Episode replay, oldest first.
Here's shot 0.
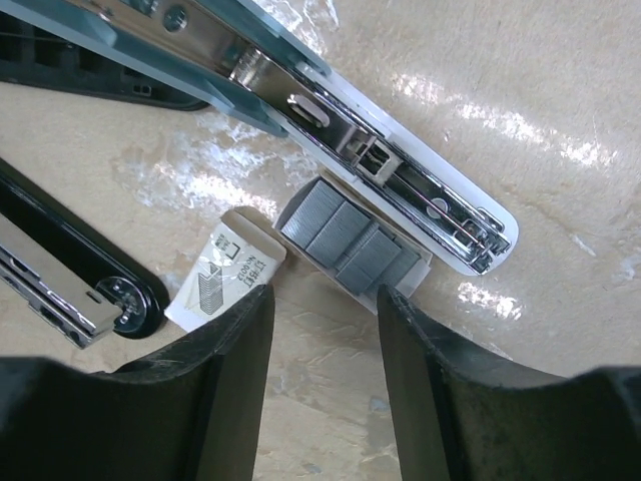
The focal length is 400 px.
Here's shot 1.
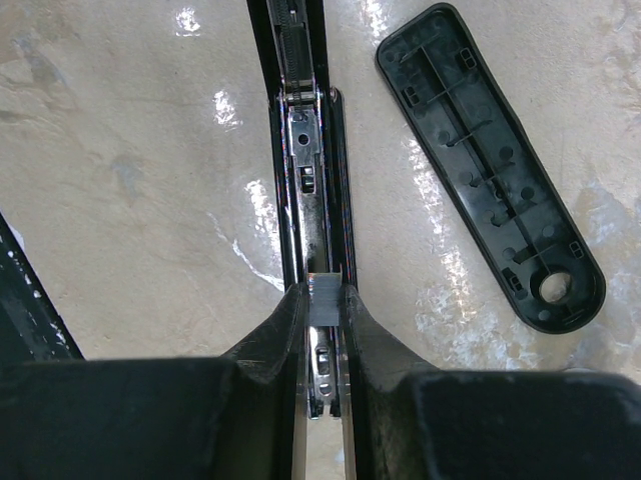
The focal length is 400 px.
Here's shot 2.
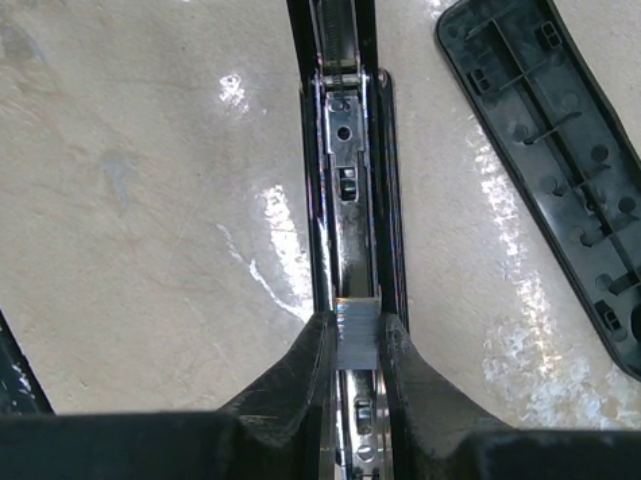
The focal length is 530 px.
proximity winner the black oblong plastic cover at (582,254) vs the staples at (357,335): The staples
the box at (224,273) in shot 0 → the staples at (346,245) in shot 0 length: 5.2 centimeters
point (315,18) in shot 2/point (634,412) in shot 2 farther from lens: Point (634,412) in shot 2
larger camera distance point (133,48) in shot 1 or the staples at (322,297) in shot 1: Point (133,48) in shot 1
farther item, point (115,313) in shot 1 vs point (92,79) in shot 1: Point (115,313) in shot 1
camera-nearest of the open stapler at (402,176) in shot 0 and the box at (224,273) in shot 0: The open stapler
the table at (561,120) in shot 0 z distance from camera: 14.3 centimeters
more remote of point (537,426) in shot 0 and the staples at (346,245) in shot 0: The staples at (346,245) in shot 0
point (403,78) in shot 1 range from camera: 16.6 centimeters
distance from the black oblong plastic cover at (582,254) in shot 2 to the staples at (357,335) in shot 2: 9.3 centimeters
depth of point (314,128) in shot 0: 12.5 centimeters
